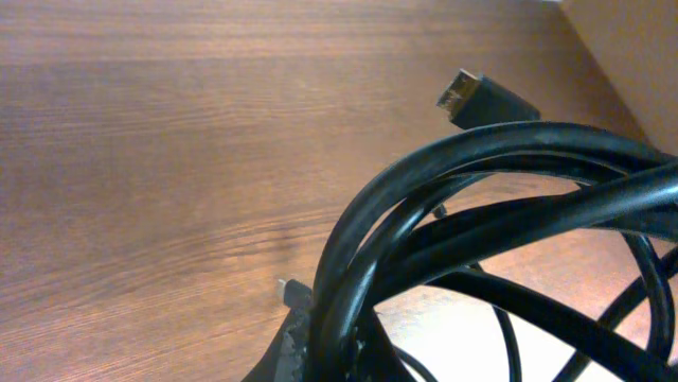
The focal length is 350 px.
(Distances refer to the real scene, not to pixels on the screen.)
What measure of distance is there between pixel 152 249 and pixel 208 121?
0.164 metres

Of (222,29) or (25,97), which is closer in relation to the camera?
(25,97)

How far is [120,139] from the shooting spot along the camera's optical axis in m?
0.376

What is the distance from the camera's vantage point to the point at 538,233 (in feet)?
0.236

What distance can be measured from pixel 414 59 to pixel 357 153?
0.745 feet

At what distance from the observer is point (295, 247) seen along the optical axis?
390mm

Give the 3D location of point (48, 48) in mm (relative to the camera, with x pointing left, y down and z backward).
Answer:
(335, -164, -391)

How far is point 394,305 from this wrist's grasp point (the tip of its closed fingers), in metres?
0.326

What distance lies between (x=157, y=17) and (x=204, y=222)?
29.3 centimetres

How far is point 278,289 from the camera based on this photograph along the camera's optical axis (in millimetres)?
366

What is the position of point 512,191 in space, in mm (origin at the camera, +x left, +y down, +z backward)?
(-265, 0, -527)

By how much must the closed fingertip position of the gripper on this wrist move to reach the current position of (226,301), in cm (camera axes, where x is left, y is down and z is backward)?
(11.4, 7.7, -25.1)

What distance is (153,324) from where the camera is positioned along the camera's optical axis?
319 millimetres

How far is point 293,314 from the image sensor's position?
7.9cm

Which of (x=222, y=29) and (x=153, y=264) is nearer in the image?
(x=153, y=264)

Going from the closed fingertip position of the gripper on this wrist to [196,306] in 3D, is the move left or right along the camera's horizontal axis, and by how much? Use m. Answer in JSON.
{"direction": "left", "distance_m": 0.140}

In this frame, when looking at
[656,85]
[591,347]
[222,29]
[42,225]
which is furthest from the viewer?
[656,85]

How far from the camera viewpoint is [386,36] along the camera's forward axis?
1.896 ft

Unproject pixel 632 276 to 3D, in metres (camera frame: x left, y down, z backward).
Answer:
(-0.466, 0.134, -0.541)

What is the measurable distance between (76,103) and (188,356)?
0.297 m

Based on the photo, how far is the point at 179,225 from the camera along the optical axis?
36.0cm

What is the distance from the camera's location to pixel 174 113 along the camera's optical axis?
1.338 ft

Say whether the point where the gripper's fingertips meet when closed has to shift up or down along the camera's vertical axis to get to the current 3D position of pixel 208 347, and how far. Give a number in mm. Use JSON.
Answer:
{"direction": "down", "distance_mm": 115}

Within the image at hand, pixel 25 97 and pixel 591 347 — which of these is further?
pixel 25 97

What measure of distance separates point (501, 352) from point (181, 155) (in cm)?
44.8

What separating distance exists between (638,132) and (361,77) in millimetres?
618

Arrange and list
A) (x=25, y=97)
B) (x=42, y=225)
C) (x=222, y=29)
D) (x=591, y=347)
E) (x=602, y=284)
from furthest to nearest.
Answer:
(x=602, y=284) > (x=222, y=29) > (x=25, y=97) > (x=42, y=225) > (x=591, y=347)
